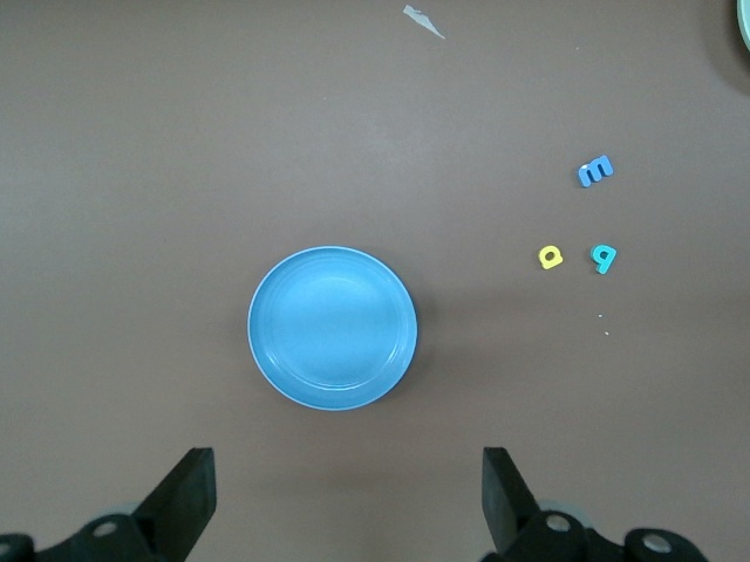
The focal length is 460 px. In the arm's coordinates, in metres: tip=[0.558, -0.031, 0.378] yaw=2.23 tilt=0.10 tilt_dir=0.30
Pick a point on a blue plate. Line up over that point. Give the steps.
Blue plate: at (332, 319)
Where the gripper would land: (381, 280)
Offset right in the picture: about -0.060 m
Offset up in the picture: about -0.047 m
Picture right, in the arm's axes = (cos(yaw), sin(yaw)) = (cos(2.23), sin(2.23)) = (-0.612, 0.790)
Picture up, in the arm's axes = (-sin(yaw), cos(yaw)) = (-0.790, -0.612)
Move = offset right * picture right + offset up * picture up = -0.060 * (-0.612, 0.790) + (-0.047) * (-0.790, -0.612) = (0.074, -0.019) m
New position = tip + move = (0.558, -0.031) + (0.074, -0.019) = (0.632, -0.050) m
Distance to move = sqrt(0.074^2 + (-0.019)^2) = 0.076 m
Lined up before moving (within 0.02 m)? 0.076 >= 0.02, so no
